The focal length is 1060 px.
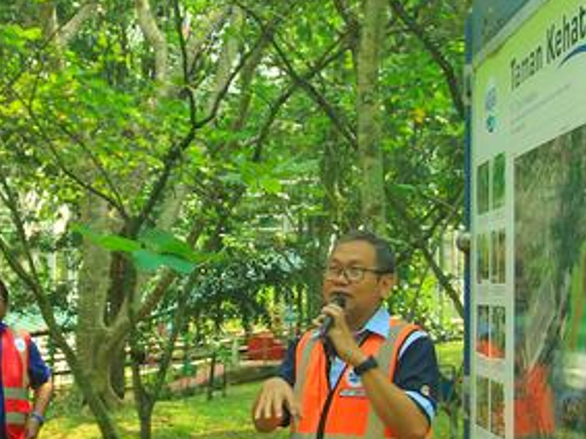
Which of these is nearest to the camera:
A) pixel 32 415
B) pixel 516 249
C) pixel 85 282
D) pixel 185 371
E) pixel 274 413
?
pixel 516 249

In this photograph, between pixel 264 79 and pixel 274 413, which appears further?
pixel 264 79

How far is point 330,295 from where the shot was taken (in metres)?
3.90

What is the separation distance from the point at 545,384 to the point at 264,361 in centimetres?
2049

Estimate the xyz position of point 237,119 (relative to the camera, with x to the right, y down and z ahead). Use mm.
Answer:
(-560, -977, 10394)

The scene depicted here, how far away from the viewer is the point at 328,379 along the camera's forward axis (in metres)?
3.82

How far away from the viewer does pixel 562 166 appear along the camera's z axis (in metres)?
2.54

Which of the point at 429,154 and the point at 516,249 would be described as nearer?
the point at 516,249

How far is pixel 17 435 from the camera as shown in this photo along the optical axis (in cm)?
573

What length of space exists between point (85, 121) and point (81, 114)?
18 centimetres

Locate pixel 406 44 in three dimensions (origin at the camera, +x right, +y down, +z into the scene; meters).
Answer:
(0.93, -1.47, 9.26)

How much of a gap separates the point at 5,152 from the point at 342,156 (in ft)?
10.4

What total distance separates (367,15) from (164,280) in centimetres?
628

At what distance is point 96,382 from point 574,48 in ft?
35.4

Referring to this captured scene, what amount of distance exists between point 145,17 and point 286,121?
227 cm

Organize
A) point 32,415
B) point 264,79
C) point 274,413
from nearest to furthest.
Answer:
point 274,413 < point 32,415 < point 264,79

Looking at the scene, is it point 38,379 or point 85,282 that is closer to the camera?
point 38,379

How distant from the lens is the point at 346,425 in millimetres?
3719

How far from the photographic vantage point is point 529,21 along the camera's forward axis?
9.85 ft

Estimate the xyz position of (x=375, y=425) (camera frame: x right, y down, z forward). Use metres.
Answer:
(0.28, 0.71, 3.69)

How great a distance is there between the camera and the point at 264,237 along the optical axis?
844 centimetres

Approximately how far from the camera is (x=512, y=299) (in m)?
2.99

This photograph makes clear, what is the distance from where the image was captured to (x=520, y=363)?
2.90m
